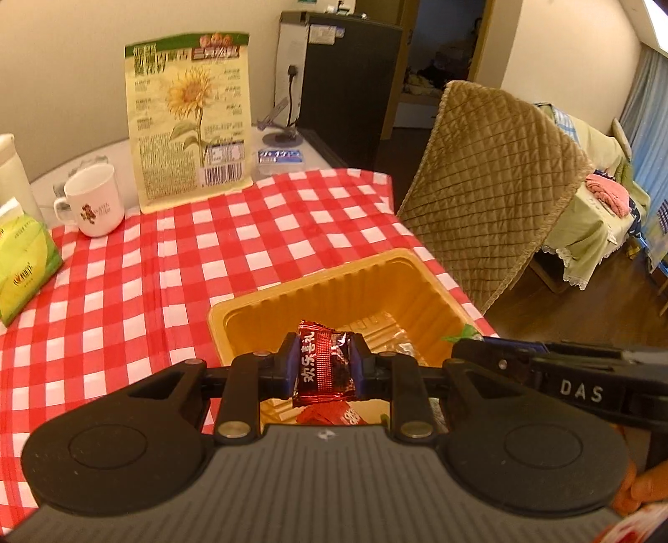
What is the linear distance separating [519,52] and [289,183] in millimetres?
1746

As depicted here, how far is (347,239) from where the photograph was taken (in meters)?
0.431

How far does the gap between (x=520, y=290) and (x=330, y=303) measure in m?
1.633

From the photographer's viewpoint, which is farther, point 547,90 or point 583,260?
point 547,90

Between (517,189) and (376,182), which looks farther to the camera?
(517,189)

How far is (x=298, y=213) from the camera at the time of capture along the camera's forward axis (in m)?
0.452

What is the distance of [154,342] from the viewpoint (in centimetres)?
27.9

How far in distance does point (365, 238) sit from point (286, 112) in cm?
69.1

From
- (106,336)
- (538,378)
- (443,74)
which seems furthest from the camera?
(443,74)

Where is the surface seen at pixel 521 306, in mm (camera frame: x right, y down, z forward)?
(1047, 226, 1422)

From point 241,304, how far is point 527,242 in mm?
665

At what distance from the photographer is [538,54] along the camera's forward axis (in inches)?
48.48

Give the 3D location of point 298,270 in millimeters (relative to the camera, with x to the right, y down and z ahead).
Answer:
(-33, 8, 379)

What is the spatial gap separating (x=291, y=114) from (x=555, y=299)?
173.2 cm

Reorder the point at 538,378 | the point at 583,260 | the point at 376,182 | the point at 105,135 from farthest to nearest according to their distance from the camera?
the point at 583,260 > the point at 105,135 > the point at 376,182 > the point at 538,378

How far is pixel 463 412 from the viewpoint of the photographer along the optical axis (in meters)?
0.068

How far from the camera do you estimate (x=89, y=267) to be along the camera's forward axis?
332mm

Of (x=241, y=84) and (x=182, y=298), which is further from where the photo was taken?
(x=241, y=84)

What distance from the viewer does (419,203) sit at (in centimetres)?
88.7

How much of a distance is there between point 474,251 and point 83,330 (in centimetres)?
85.1

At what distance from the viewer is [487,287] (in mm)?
752

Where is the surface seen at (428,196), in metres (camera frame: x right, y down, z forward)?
(0.297, -0.196, 0.852)

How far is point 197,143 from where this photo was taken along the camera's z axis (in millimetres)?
418
